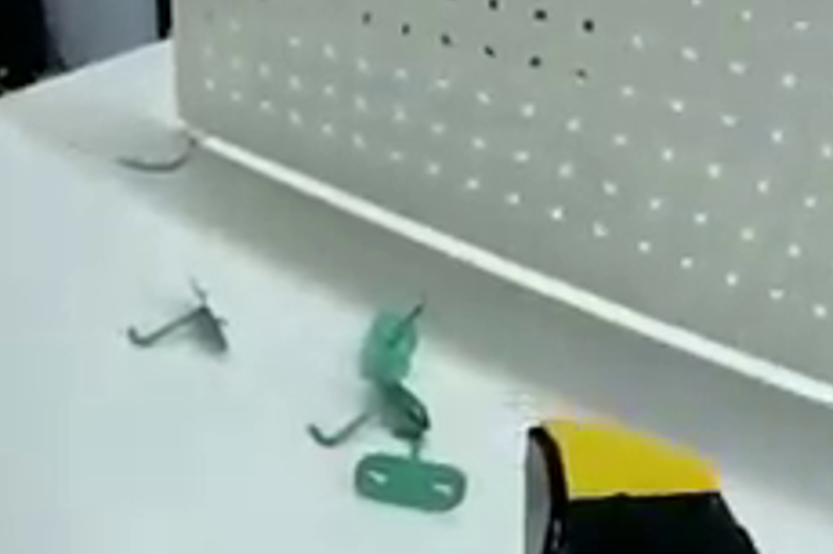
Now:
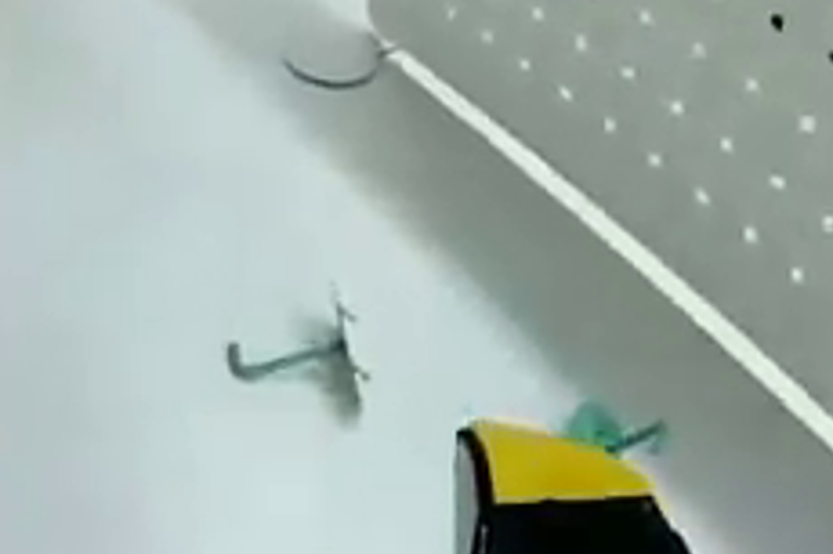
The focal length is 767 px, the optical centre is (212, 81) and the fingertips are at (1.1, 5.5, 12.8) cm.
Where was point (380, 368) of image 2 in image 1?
[243, 346]
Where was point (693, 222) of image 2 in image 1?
[495, 213]
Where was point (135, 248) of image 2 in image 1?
[45, 296]
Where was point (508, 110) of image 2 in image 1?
[306, 161]
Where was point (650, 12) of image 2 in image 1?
[412, 69]
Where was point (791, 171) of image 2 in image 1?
[564, 158]
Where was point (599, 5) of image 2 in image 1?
[369, 72]
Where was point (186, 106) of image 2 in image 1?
[57, 201]
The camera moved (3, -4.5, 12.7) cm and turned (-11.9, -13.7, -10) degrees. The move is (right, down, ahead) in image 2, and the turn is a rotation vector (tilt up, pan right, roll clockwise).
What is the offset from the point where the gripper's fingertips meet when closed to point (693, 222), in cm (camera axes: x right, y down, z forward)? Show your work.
In image 1: (495, 213)
Lens distortion: too large to triangulate
Depth by eye ≈ 25.7 cm
Right of the camera ≈ 19.0 cm
Down from the camera ≈ 5.6 cm
From the fingertips = (right, down, depth) − fingertips = (19.0, 5.6, 25.7) − (1.1, 5.5, 12.8) = (17.9, 0.1, 12.9) cm
Is that point where the fingertips would close? no
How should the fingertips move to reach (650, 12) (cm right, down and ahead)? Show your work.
In image 1: (412, 69)
Lens distortion: too large to triangulate
Depth by eye ≈ 25.7 cm
Right of the camera ≈ 16.6 cm
Down from the camera ≈ -2.6 cm
From the fingertips = (right, down, depth) − fingertips = (16.6, -2.6, 25.7) − (1.1, 5.5, 12.8) = (15.5, -8.1, 12.9) cm
Is that point where the fingertips would close? no
